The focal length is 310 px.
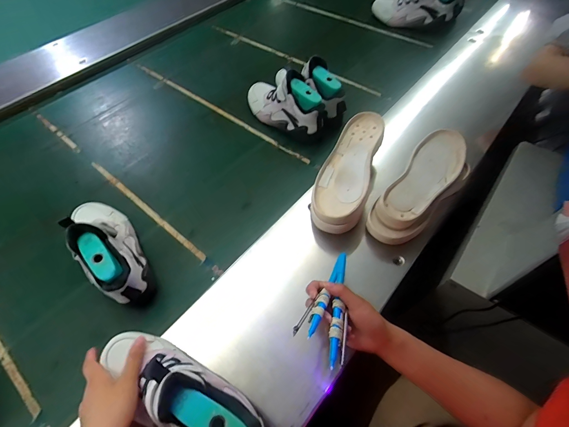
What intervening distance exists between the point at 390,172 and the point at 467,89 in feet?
1.767

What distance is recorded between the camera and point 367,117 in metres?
0.616

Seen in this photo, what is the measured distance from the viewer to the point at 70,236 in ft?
1.454

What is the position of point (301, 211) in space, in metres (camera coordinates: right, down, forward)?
(0.030, -0.004, 0.563)

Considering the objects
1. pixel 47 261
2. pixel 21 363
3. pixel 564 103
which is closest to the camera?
pixel 21 363

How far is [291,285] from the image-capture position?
19.79 inches

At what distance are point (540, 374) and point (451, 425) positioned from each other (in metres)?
0.207

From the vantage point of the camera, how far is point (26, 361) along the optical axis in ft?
1.545

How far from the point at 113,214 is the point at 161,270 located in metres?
0.144

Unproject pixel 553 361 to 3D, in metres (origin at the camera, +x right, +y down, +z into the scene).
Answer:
(0.439, 0.241, 0.503)

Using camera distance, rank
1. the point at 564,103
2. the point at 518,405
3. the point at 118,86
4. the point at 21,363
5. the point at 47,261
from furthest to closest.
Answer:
1. the point at 118,86
2. the point at 564,103
3. the point at 47,261
4. the point at 21,363
5. the point at 518,405

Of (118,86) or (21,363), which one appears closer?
(21,363)

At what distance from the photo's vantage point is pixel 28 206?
62.4 centimetres

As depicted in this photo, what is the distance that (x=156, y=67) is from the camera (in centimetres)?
92.6

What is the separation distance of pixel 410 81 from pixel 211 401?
101.4 cm

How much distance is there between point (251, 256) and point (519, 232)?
0.497 m

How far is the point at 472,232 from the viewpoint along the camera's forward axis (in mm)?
604

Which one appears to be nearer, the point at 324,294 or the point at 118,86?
the point at 324,294

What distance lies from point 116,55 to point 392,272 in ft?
3.295

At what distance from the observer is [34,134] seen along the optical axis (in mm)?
758

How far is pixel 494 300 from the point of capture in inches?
20.16

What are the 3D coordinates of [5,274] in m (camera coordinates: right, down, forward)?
(-0.491, 0.108, 0.543)

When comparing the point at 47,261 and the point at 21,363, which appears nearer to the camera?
the point at 21,363
